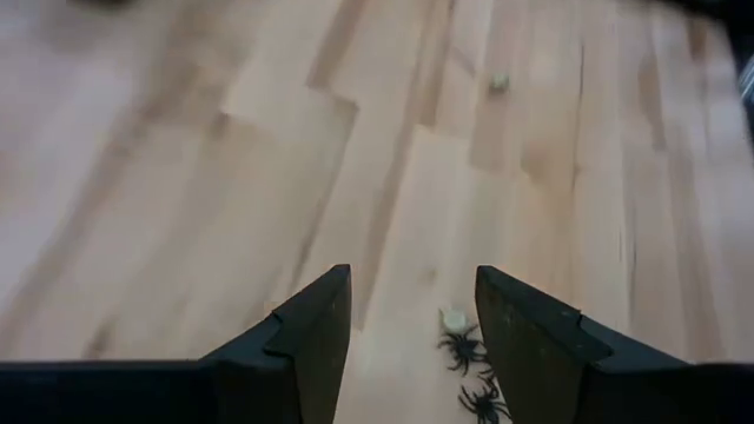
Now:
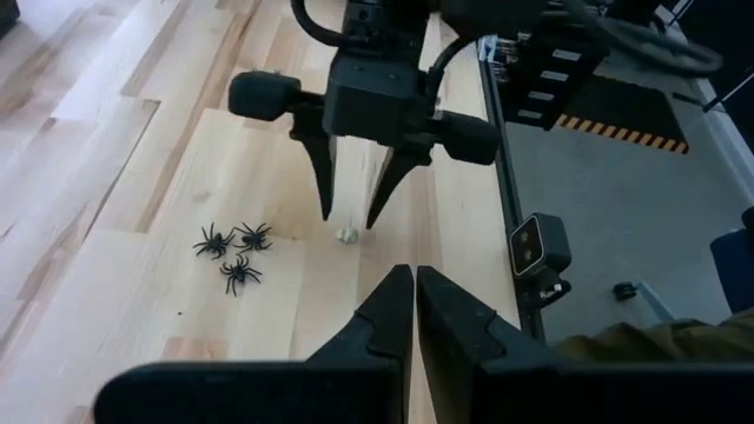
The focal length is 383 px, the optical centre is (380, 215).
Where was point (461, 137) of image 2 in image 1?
moved
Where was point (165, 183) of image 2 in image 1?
[378, 244]
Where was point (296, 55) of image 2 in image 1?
[521, 50]
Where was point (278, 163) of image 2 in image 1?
[517, 230]
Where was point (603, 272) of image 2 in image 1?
hidden
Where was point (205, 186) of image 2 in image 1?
[430, 258]
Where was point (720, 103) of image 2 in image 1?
out of view
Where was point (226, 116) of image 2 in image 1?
[446, 144]
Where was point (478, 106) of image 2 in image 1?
[745, 169]
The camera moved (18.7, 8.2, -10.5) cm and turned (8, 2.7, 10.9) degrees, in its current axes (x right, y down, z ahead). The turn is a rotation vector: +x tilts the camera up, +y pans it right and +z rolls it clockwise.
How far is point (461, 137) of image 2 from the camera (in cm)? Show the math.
Same point in image 1: it moved, so can't triangulate
Estimated depth ≈ 26.0 cm
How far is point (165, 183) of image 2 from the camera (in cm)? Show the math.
Same point in image 1: (378, 244)
Lens distortion: small
Without the rotation = (378, 244) rotated by (-8, -2.7, -10.9) degrees = (371, 300)
Shift in x = 371 − 165 = 206 px
Pixels from centre = 371 − 380 = -9 px
Depth = (focal length × move right − pixels from centre × move ahead) / shift = (383 × 18.7 − (-9) × (-10.5)) / 206 = (7162.1 − 94.5) / 206 = 7067.6 / 206 = 34.3 cm
